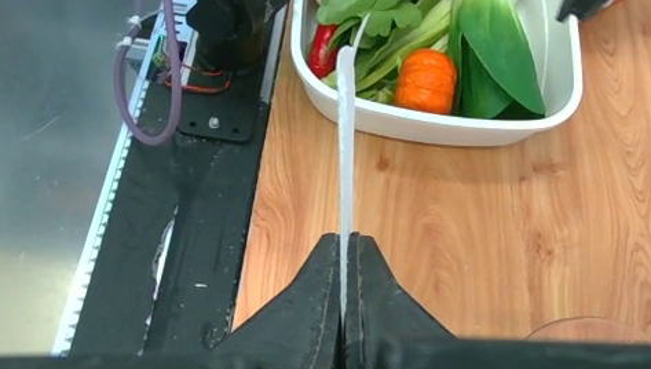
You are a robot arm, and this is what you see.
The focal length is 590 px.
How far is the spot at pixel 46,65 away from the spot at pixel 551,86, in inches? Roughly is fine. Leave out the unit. 19
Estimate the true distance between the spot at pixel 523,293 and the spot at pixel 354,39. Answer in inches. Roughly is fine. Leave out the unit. 11
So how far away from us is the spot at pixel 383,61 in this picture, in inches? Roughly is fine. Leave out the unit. 22
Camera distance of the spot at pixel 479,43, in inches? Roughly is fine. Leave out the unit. 21
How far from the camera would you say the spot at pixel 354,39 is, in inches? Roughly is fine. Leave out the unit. 21
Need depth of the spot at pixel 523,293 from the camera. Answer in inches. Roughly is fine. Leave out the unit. 21
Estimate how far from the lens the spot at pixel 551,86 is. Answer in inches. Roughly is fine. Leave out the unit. 23
